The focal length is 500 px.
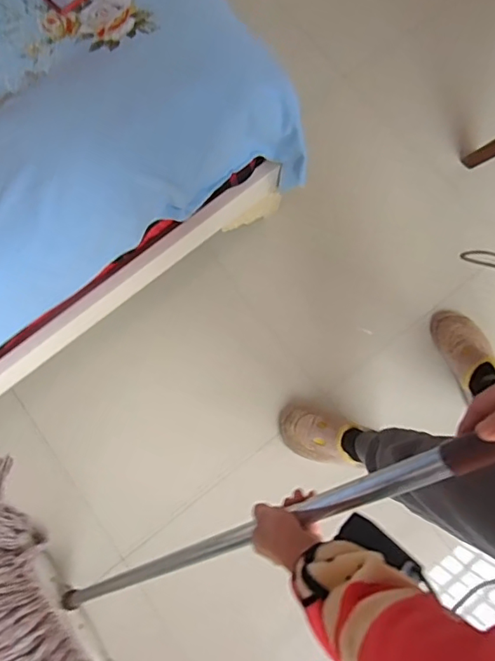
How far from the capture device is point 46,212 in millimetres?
745

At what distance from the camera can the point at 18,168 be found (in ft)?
2.294

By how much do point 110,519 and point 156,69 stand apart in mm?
1054

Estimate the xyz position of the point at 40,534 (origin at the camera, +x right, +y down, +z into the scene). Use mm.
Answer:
(-503, 490, 1228)

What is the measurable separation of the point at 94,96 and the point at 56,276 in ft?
0.984

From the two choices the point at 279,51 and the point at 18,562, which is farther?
the point at 279,51

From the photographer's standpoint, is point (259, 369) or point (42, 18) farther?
point (259, 369)

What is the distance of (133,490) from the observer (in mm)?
1306

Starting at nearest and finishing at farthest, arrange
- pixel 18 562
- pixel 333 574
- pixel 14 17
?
1. pixel 333 574
2. pixel 14 17
3. pixel 18 562

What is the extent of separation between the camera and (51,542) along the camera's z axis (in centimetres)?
122.8

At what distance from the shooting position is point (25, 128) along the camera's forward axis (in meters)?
0.689

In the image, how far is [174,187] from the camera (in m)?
0.823

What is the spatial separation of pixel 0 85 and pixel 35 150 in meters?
0.147

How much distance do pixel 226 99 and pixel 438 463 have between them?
0.609 metres

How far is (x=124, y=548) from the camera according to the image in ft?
4.162

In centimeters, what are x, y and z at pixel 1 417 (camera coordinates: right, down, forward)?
(-62.5, 21.9, 124.5)

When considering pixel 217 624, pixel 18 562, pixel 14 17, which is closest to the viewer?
pixel 14 17

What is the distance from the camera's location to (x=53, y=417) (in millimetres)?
1271

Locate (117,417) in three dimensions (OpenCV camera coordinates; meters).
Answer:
(-0.338, 0.222, 1.299)

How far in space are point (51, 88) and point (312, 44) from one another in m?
1.048

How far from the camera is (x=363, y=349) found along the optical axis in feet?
4.351

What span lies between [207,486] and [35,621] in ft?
1.595
